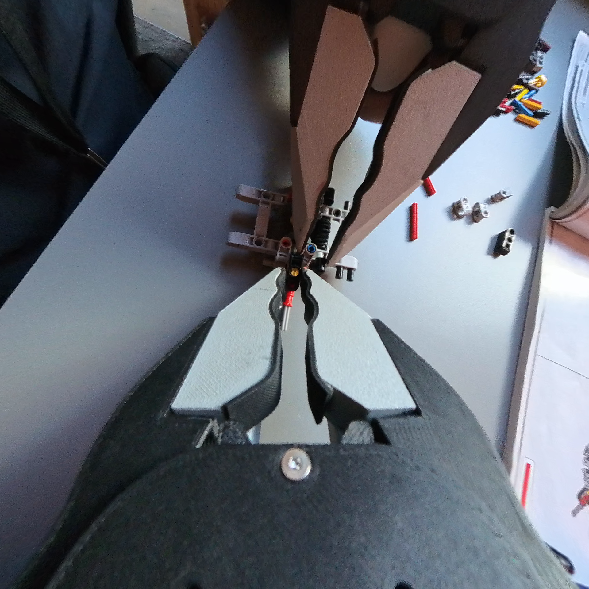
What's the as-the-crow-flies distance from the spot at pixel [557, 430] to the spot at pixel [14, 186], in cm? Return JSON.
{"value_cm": 40.2}

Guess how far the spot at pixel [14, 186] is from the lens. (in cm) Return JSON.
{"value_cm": 15.3}

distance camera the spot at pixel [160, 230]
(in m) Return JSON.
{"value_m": 0.163}

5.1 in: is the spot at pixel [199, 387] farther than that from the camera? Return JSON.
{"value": false}

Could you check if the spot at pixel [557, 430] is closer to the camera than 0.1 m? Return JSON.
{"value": false}

